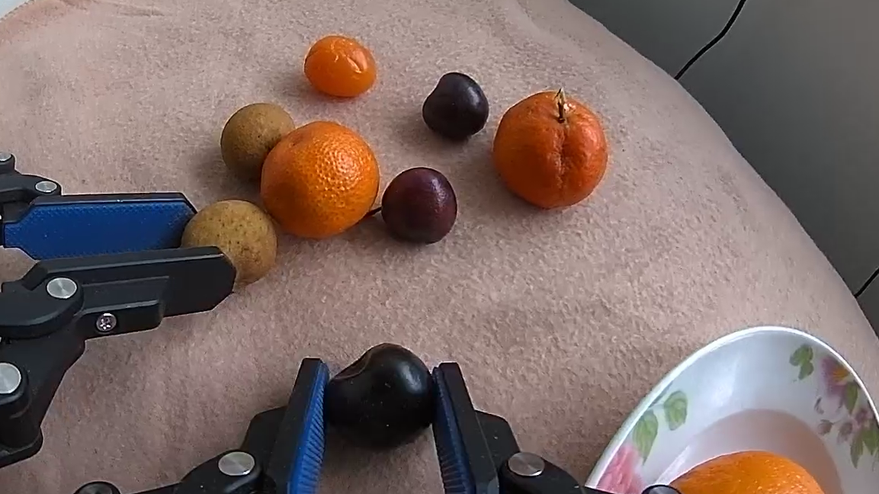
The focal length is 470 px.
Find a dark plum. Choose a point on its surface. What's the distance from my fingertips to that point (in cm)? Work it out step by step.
Where the fingertips would meet: pixel (378, 385), depth: about 12.9 cm
Dark plum: pixel (378, 407), depth: about 10.9 cm
Ahead = object depth - fingertip depth = 10.9 - 12.9 = -2.0 cm
Right of the fingertips: about 0.0 cm
Down from the fingertips: about 0.0 cm
Distance = sqrt(ahead^2 + right^2 + down^2) = sqrt((-2.0)^2 + 0.0^2 + 0.0^2) = 2.0 cm
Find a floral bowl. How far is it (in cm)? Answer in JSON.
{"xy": [752, 385], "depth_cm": 11.1}
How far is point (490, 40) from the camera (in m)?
0.204
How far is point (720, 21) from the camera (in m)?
0.246
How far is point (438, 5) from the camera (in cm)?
21.6
